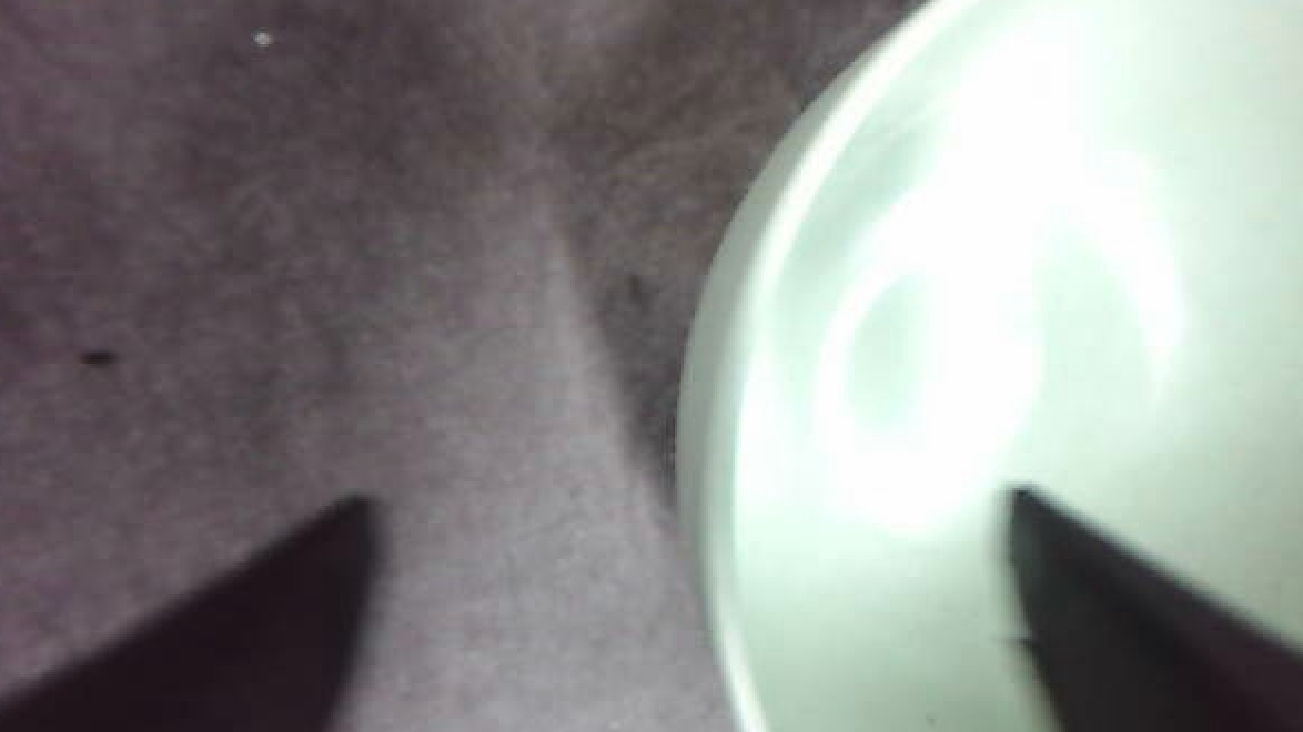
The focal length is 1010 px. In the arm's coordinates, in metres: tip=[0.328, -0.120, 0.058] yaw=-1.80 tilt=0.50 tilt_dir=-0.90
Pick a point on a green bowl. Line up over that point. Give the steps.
Green bowl: pixel (1064, 251)
Where the gripper would land: (702, 518)
Gap right in the picture ~ 0.075 m
Gap up in the picture ~ 0.035 m
Picture right, in the arm's axes = (cos(yaw), sin(yaw)) = (cos(-1.80), sin(-1.80)) = (-0.227, -0.974)
Picture up, in the arm's axes = (-sin(yaw), cos(yaw)) = (0.974, -0.227)
Move = gap right * picture right + gap up * picture up = 0.075 * (-0.227, -0.974) + 0.035 * (0.974, -0.227) = (0.017, -0.081) m
Target = tip + move = (0.328, -0.120) + (0.017, -0.081) = (0.345, -0.201) m
Distance to move = sqrt(0.017**2 + (-0.081)**2) = 0.083 m
Already lined up (within 0.02 m)? 0.083 >= 0.02, so no
